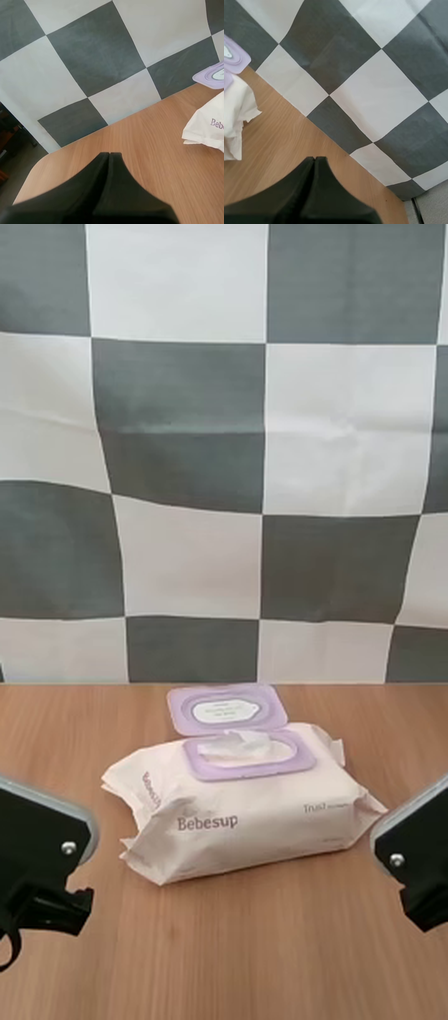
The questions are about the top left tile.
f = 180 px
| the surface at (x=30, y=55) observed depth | 390 millimetres |
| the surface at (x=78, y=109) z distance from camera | 452 millimetres |
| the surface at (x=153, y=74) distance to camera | 408 millimetres |
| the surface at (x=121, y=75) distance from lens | 408 millimetres |
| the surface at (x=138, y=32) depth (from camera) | 364 millimetres |
